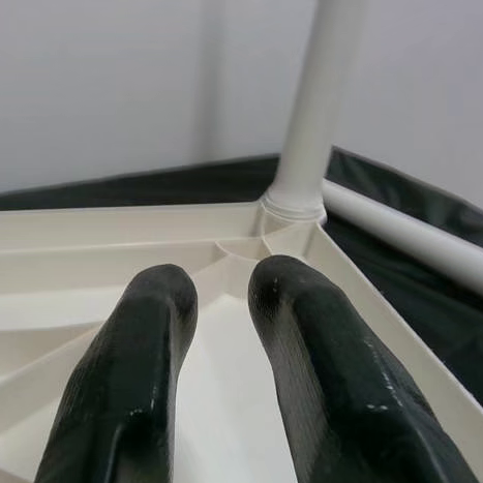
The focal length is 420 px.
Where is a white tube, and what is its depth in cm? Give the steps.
Pixel: (479, 269)
Edge pixels: (412, 255), (429, 224)
Size in the image = √((429 - 412)² + (255 - 224)²) = 35 px
Actual size ≈ 2.7 cm
Distance from the camera = focal length · actual size / size in the image = 420 · 2.7 / 35 = 32.4 cm
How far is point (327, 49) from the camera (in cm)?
25.4
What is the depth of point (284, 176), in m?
0.296
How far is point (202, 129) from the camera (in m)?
0.473
